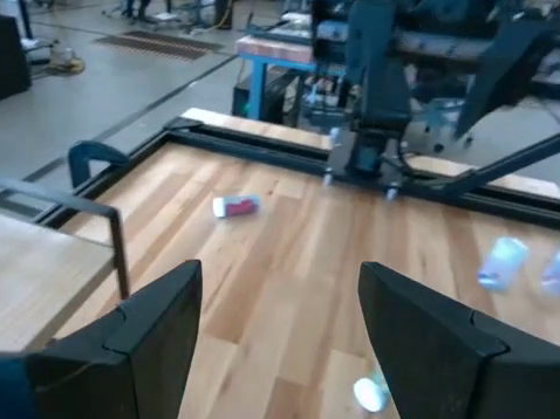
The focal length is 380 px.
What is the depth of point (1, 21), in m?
2.75
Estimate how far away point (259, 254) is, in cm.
48.2
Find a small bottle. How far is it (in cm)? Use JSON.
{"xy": [497, 275], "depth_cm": 45.7}
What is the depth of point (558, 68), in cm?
23.4
